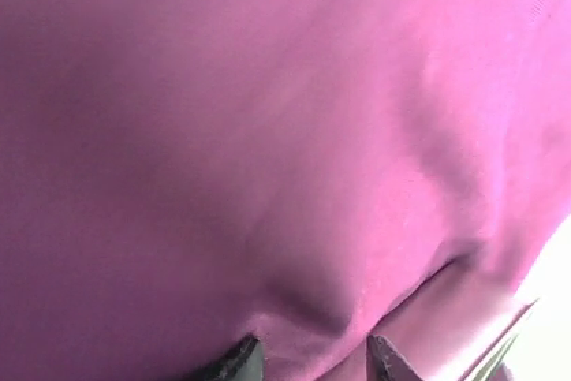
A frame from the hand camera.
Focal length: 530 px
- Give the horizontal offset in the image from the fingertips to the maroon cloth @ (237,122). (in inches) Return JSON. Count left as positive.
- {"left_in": 0.4}
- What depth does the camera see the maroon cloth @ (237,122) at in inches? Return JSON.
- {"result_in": 3.6}
